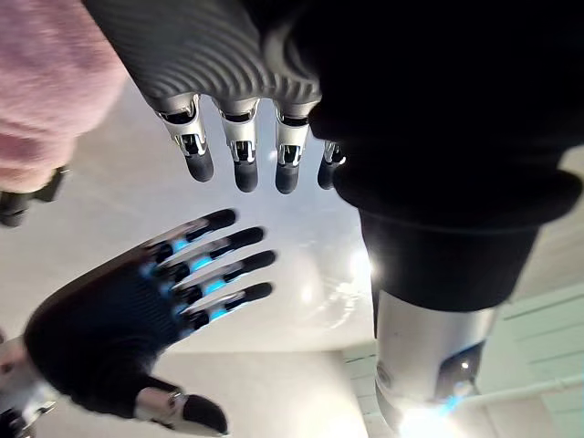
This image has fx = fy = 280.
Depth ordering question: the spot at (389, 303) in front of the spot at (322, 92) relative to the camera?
No.
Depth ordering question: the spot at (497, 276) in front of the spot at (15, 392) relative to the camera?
Yes.
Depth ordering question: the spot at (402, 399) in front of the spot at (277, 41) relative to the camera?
No.
